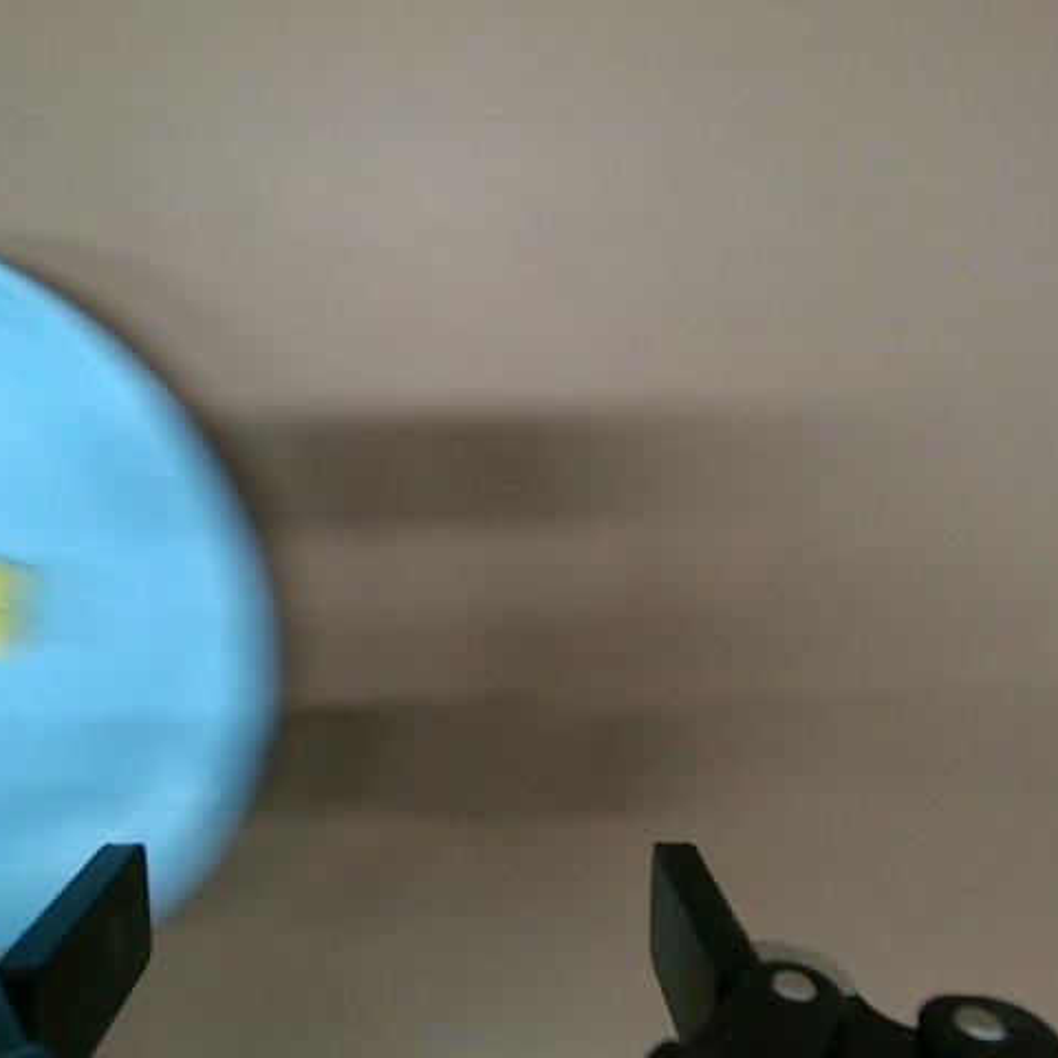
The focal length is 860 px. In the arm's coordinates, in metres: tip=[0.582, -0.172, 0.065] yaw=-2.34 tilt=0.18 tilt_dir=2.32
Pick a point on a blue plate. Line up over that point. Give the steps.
Blue plate: at (12, 644)
Going straight down, the gripper lands at: (421, 692)
Offset right in the image ≈ -0.108 m
Offset up in the image ≈ 0.019 m
Image right, in the arm's axes = (cos(yaw), sin(yaw)) = (cos(-2.34), sin(-2.34)) = (-0.696, -0.718)
Image up, in the arm's axes = (-sin(yaw), cos(yaw)) = (0.718, -0.696)
Move = offset right × image right + offset up × image up = -0.108 × (-0.696, -0.718) + 0.019 × (0.718, -0.696) = (0.089, 0.064) m
Target = tip + move = (0.582, -0.172) + (0.089, 0.064) = (0.671, -0.108) m
Length of the move = √(0.089² + 0.064²) = 0.110 m
Lined up before moving (within 0.02 m)? 0.110 ≥ 0.02, so no
